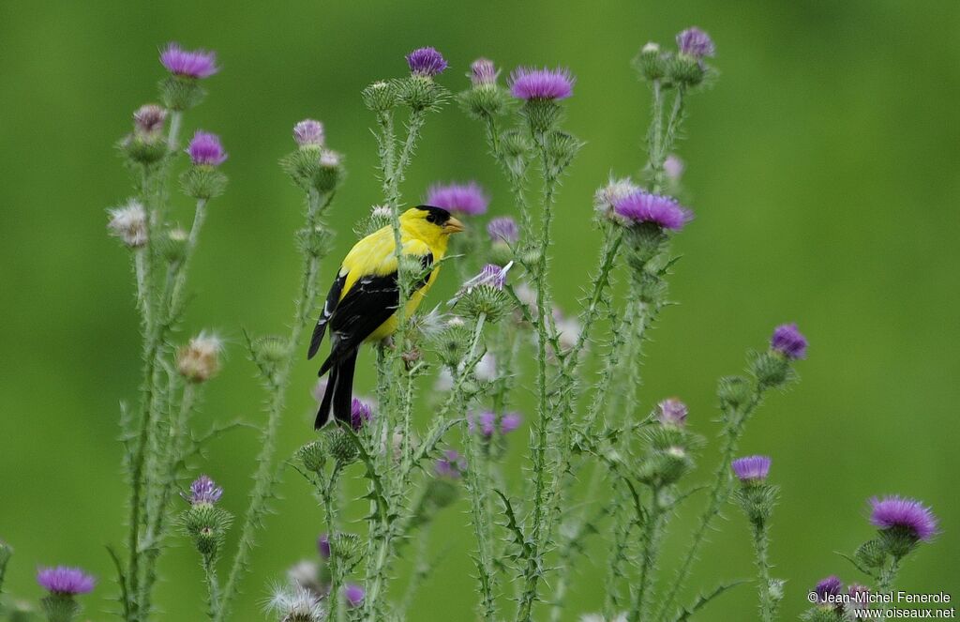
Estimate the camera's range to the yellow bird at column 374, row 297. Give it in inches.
Estimated at 31.8 in.

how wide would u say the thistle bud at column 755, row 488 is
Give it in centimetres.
roughly 1.7 cm

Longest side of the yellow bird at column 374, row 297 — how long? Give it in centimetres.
It's 12.1 cm long.

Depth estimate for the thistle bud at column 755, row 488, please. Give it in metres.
It's about 0.663 m away.

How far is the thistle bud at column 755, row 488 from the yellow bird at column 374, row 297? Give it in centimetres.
Estimated: 22.9 cm.

